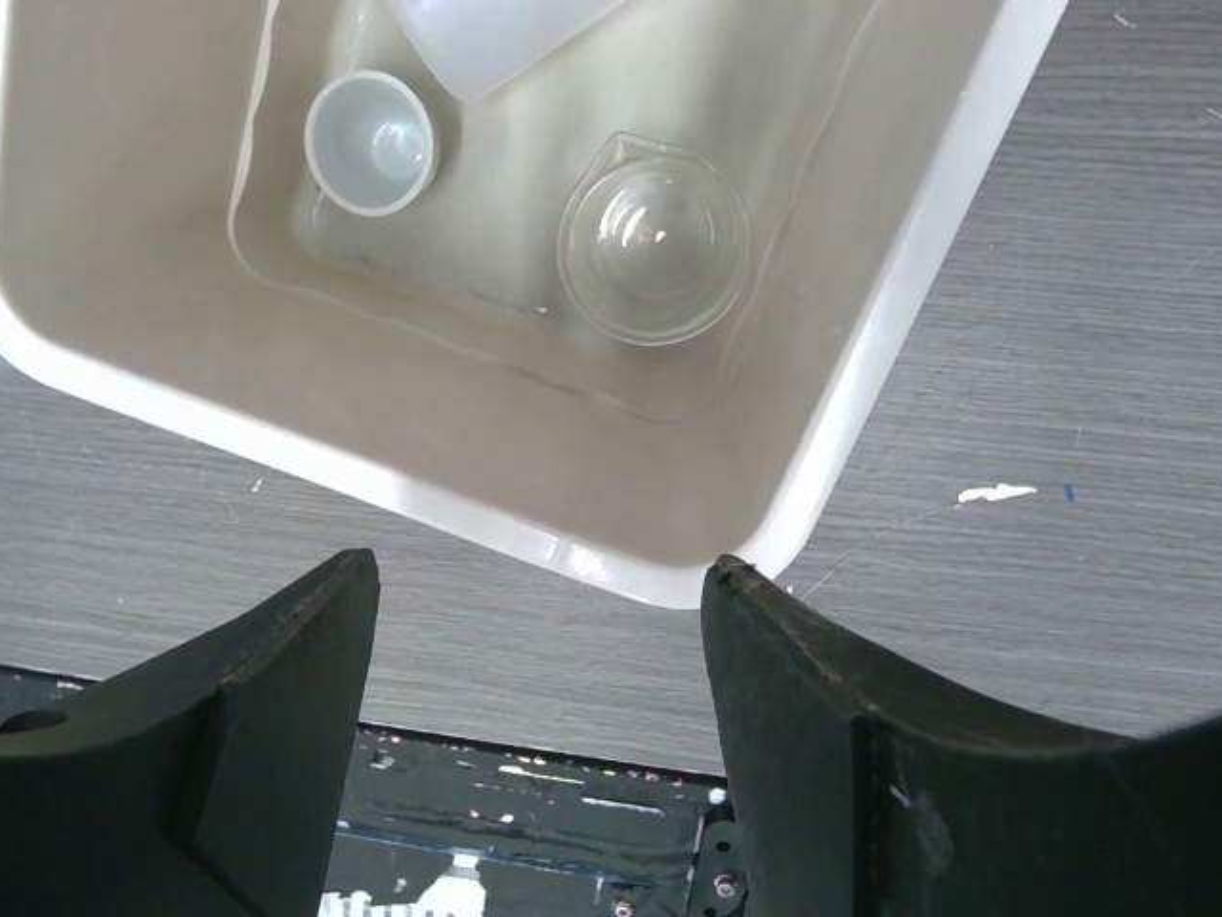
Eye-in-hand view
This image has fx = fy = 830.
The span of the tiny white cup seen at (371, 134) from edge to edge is 0.045 m.
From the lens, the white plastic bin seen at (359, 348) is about 0.259 m away.
